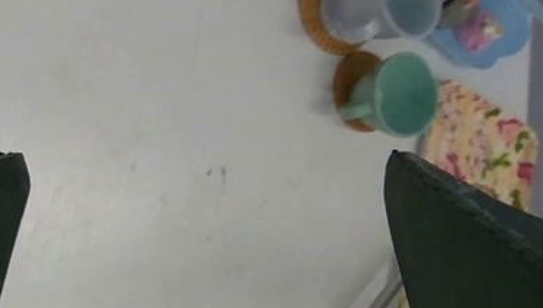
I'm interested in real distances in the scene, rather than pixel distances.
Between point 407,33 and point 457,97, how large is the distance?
228mm

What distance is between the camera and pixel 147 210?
55.8cm

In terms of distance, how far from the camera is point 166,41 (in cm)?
56.5

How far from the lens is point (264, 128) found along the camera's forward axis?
24.99 inches

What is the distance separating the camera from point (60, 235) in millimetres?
511

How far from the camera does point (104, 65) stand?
1.736 feet

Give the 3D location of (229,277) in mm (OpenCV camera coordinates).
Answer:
(-41, 115, 613)

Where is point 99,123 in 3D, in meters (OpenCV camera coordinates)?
(-0.146, -0.025, 0.528)

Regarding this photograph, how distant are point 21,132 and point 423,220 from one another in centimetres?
42.7

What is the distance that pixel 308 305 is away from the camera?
2.212ft

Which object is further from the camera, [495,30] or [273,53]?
[495,30]

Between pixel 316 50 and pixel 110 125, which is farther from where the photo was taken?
pixel 316 50

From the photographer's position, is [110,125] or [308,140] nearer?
[110,125]

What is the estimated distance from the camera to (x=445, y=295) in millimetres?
117

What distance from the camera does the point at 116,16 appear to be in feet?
1.76

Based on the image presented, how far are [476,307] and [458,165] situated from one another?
0.74 meters

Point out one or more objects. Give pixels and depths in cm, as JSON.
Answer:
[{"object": "woven coaster", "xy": [314, 6], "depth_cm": 66.3}]

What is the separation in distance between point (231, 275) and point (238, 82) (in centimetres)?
18.2
